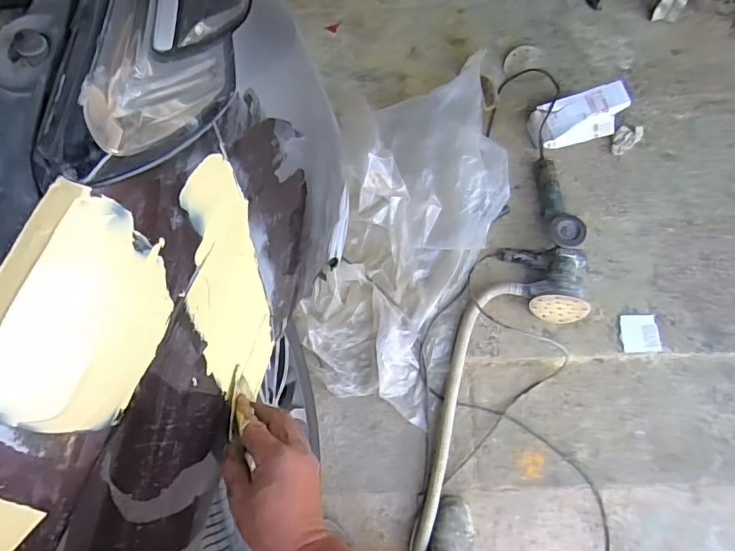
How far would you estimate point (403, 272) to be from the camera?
1.341m

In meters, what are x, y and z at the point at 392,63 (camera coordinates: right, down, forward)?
(0.082, -0.687, 1.583)

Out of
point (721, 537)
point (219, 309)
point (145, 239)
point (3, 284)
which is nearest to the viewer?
point (3, 284)

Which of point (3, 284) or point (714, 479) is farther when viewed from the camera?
point (714, 479)

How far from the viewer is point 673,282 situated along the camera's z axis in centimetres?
136.6

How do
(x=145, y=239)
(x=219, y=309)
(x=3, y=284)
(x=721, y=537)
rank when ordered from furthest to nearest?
(x=721, y=537) > (x=219, y=309) > (x=145, y=239) > (x=3, y=284)

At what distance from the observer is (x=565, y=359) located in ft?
4.170

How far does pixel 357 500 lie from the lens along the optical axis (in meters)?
1.256

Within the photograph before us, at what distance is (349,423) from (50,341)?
1024 mm

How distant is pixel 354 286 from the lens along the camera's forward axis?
1339 millimetres

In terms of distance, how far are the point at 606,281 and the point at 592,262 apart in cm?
6.6

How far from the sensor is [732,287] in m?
1.367

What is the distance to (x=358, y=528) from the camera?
125.4cm

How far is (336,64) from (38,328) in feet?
5.287

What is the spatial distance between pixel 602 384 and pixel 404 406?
20.58 inches

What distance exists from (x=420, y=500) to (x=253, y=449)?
34.17 inches

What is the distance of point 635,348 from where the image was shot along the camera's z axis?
4.213 ft

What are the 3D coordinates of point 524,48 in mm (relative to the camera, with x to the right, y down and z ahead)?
(518, -751, 1612)

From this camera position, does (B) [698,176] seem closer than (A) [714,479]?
No

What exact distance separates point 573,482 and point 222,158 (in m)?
1.161

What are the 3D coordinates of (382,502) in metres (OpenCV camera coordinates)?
(0.038, 0.573, 1.233)

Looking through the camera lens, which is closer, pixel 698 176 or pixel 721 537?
pixel 721 537

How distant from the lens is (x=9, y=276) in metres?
0.322
